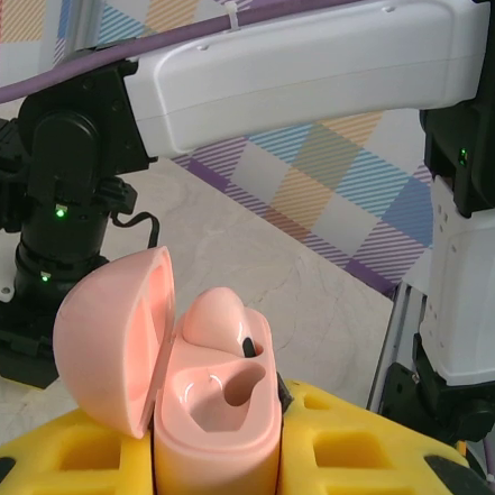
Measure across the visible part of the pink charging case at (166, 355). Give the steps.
Real size ≈ 4.4 cm
Edges: (98, 270), (274, 489)
Apparent size = √((274 − 98)² + (489 − 270)²) = 281 px
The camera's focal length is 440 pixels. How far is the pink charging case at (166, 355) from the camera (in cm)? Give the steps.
Depth = focal length × real size / apparent size = 440 × 4.4 / 281 = 6.9 cm
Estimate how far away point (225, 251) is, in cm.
63.8
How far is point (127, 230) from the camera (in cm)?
59.5
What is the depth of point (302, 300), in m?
0.618
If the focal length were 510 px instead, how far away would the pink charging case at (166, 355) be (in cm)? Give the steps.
Depth = focal length × real size / apparent size = 510 × 4.4 / 281 = 8.0 cm
